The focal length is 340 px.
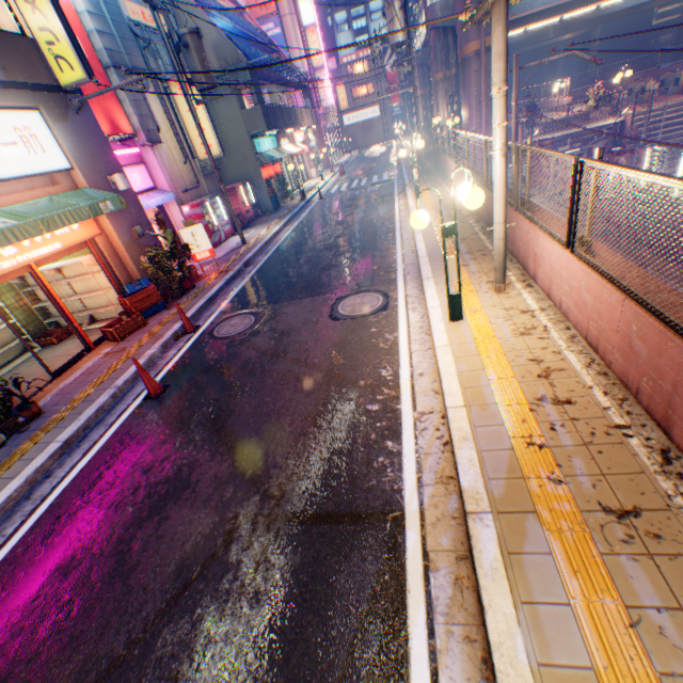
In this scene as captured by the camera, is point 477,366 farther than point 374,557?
Yes

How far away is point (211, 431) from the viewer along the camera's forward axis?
5.36 meters

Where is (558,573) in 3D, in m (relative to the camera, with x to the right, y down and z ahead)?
(1.67, 1.78, 2.62)

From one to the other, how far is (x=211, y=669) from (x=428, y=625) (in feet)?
5.97

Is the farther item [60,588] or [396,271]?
[396,271]

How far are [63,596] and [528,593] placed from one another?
4.60 m

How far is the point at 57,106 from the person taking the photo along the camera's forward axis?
332 inches

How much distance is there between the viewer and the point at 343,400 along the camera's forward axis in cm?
523

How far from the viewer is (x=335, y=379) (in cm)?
573

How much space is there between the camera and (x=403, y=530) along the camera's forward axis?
3.38 metres

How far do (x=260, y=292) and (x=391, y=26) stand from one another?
15933 mm

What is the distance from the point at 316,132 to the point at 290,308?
36.4 meters

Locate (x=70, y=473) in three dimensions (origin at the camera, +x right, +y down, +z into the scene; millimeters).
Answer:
(-4227, 2059, 5336)

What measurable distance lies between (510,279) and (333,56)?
92.4 metres

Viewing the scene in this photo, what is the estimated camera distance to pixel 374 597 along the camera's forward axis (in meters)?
2.97

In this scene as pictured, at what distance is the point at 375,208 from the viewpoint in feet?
53.1

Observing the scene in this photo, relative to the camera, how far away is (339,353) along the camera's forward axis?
6.35 meters

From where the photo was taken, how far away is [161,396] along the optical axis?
260 inches

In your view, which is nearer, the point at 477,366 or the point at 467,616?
the point at 467,616

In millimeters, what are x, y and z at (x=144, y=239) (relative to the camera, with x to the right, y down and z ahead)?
(-6135, -3176, 10641)

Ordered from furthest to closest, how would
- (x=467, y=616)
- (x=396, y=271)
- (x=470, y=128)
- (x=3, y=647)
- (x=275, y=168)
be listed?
(x=275, y=168) > (x=470, y=128) > (x=396, y=271) > (x=3, y=647) > (x=467, y=616)

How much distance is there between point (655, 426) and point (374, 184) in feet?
73.3

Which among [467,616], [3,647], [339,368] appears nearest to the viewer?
[467,616]
